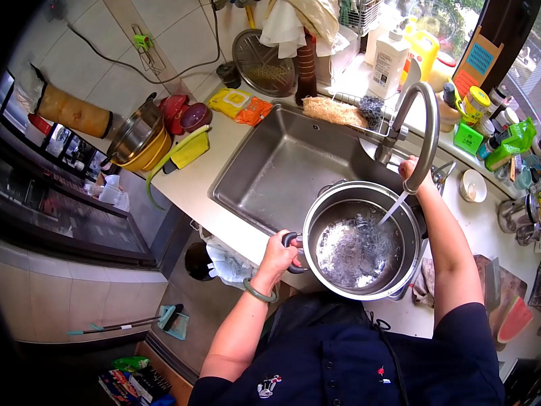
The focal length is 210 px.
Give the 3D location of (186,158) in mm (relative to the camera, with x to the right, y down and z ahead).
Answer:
(-310, -157, 709)

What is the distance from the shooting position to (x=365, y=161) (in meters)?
0.656

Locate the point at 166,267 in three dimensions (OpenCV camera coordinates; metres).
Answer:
(-0.850, 0.514, 1.470)

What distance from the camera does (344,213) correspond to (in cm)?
55.5

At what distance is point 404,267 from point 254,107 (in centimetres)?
67.3

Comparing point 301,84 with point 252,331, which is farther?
point 301,84

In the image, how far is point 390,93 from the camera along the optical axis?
50.8 centimetres

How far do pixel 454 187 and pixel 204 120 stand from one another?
0.911m

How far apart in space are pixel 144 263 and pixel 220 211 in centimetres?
115.0

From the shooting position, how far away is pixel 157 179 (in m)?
0.754

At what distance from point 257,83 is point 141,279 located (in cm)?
136.9

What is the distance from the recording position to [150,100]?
58.9cm

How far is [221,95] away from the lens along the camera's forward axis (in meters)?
0.716

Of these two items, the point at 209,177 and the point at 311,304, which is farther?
the point at 209,177

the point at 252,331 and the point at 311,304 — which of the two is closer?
the point at 252,331

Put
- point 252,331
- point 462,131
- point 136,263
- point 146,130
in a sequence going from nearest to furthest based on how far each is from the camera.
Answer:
point 252,331 → point 462,131 → point 146,130 → point 136,263

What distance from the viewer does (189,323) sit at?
1298 millimetres

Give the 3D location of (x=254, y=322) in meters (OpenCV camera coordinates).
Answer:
(-0.035, 0.220, 0.341)

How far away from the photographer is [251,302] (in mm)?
355

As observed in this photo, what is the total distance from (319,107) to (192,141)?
47.1 cm

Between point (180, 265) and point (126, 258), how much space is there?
1.417 feet

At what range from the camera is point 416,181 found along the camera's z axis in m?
0.285

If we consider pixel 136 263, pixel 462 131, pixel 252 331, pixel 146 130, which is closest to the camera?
pixel 252 331
